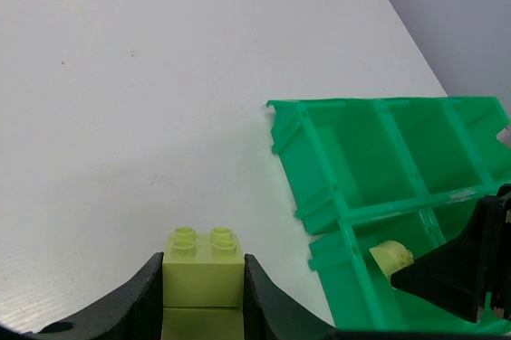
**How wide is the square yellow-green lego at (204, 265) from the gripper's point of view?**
approx. 3.0 centimetres

